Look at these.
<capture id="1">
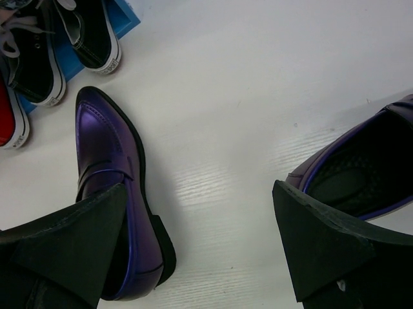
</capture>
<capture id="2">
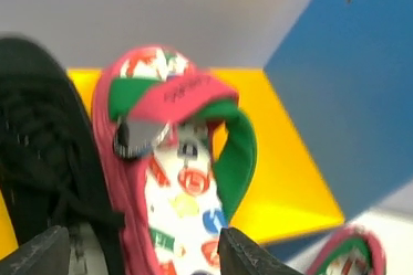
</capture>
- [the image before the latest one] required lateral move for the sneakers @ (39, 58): left
